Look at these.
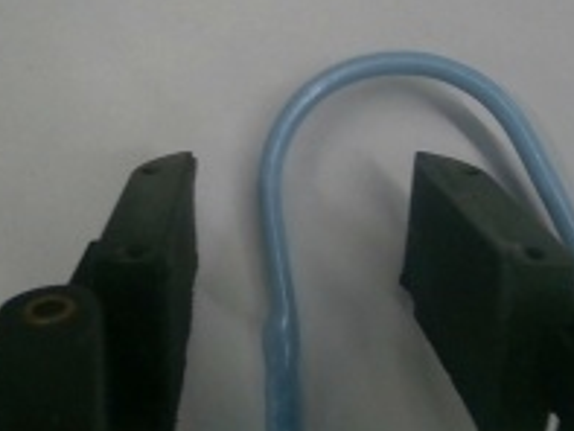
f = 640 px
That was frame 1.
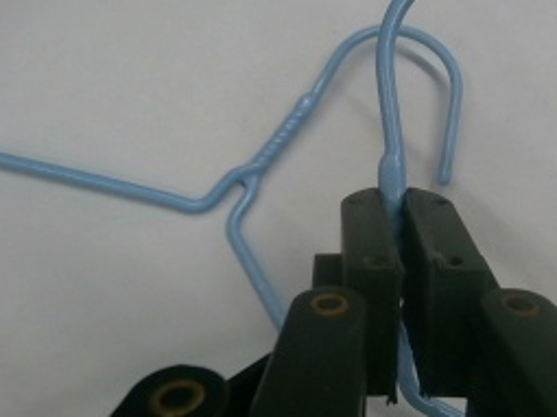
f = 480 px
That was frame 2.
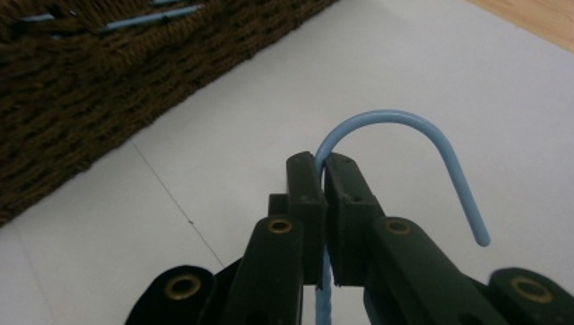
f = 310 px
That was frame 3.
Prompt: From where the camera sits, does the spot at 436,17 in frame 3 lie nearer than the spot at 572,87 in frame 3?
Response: No

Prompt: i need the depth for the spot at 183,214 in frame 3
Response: Approx. 0.20 meters

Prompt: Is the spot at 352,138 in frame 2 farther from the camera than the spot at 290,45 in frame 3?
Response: No

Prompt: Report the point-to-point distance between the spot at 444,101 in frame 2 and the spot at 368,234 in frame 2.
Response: Approx. 0.11 meters

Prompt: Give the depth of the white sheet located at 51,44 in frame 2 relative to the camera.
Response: Approx. 0.19 meters

